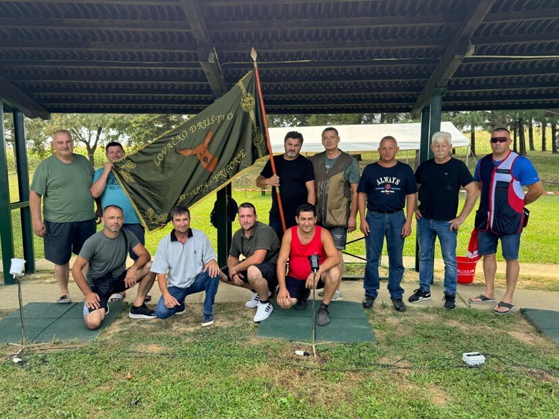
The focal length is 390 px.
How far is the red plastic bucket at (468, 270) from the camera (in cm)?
516.8
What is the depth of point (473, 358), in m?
3.134
